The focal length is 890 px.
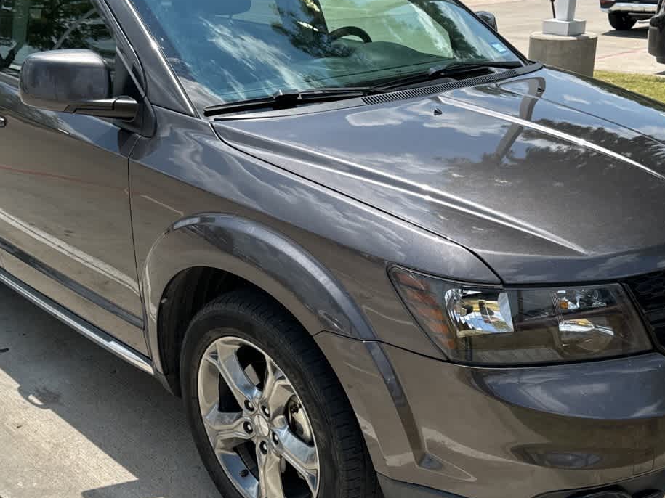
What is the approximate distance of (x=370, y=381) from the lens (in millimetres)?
2228

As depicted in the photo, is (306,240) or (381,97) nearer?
(306,240)

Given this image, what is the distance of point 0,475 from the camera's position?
10.6ft

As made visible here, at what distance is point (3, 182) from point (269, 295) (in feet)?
5.56

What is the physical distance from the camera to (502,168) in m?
2.49

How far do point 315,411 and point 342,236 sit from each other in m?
0.49

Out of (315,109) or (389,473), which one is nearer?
(389,473)

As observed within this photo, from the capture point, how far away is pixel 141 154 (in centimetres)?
288

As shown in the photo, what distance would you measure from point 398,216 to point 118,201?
1.16 metres

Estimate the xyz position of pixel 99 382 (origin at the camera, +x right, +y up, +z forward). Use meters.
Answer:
(-1.01, -0.58, 3.87)

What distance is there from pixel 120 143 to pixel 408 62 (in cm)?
111

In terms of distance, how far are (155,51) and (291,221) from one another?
0.90 metres

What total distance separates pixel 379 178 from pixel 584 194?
55cm

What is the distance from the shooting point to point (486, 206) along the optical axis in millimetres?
2286

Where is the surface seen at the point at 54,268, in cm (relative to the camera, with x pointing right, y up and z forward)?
(-110, -8, 355)

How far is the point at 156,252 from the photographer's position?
9.31ft

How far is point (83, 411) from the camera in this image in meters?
3.64

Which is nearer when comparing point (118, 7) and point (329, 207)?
point (329, 207)

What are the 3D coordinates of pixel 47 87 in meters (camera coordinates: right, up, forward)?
(-0.89, 0.51, 2.82)

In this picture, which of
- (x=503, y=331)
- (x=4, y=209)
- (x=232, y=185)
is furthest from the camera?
(x=4, y=209)

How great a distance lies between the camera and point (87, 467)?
324 centimetres

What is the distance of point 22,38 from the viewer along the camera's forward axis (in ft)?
11.7

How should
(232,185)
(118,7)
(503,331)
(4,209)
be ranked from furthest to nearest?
(4,209)
(118,7)
(232,185)
(503,331)
